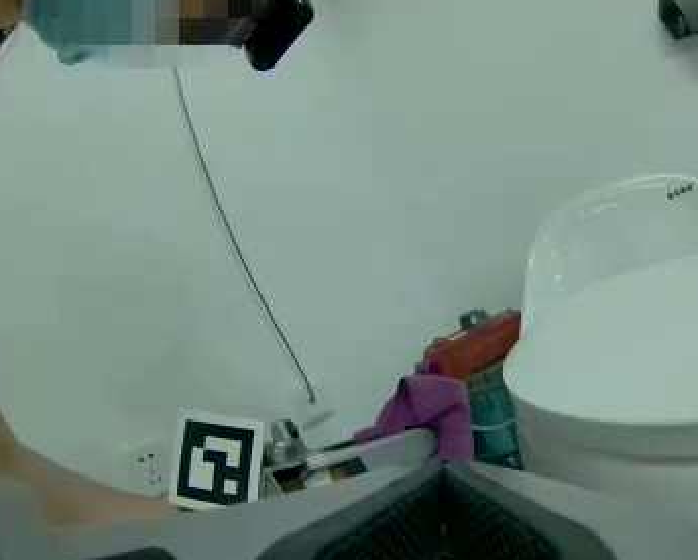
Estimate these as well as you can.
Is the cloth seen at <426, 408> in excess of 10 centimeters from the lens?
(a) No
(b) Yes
b
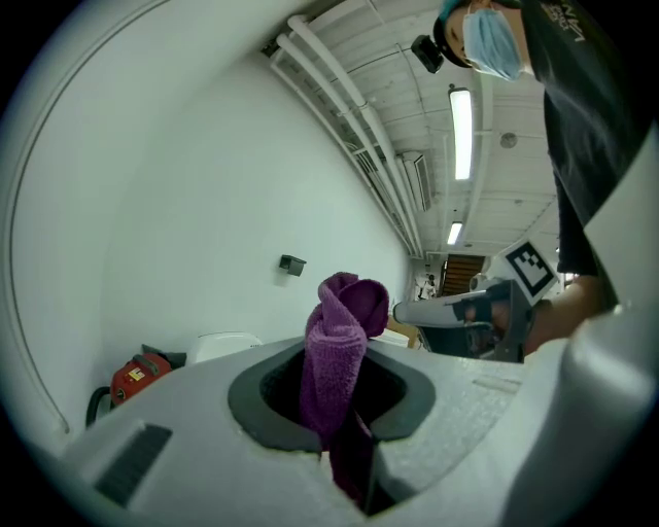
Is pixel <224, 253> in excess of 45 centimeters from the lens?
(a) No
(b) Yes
b
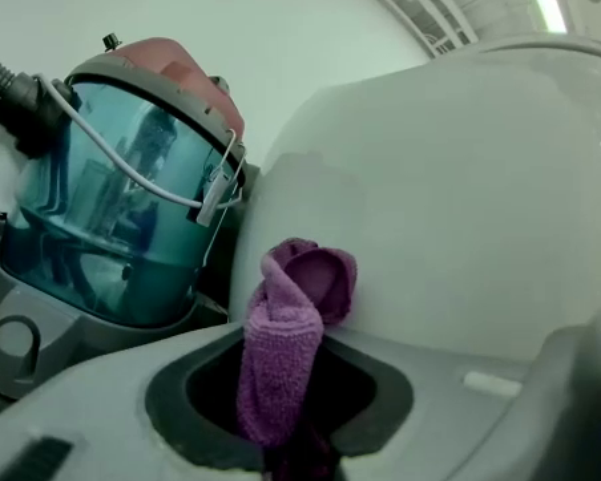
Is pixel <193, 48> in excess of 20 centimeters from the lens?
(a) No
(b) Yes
b
